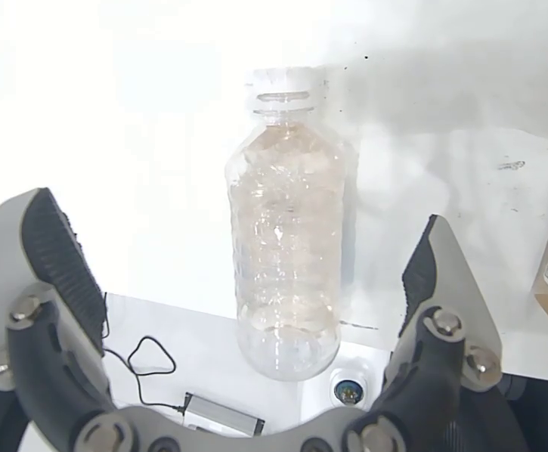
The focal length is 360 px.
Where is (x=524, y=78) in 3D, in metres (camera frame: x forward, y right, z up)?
(0.187, 0.130, 0.076)

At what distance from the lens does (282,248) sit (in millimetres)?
206

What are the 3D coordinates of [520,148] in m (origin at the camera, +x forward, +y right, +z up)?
(0.202, 0.136, 0.043)

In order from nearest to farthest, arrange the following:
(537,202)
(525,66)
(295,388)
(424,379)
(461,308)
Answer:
1. (424,379)
2. (461,308)
3. (525,66)
4. (537,202)
5. (295,388)

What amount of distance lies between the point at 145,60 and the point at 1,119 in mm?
140

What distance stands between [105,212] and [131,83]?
105mm

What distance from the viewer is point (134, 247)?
285 mm

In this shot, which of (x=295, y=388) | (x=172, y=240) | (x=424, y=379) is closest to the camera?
(x=424, y=379)

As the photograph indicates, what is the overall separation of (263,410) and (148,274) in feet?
3.628

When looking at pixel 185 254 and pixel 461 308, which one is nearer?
pixel 461 308

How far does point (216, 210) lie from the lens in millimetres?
256

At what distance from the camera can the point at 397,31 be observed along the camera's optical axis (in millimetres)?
188

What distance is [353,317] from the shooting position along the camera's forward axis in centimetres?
27.3

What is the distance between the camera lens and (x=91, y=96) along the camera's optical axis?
0.235 meters

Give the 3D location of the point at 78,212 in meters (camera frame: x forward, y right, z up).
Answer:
(0.281, -0.158, 0.010)

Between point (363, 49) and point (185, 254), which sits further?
point (185, 254)

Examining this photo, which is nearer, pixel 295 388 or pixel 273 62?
pixel 273 62

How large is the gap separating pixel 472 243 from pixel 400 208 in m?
0.049

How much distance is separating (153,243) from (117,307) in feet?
3.395

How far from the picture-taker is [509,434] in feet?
0.254

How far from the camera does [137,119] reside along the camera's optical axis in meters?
0.236

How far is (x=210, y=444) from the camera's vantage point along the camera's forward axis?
0.061 metres

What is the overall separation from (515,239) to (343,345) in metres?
0.138
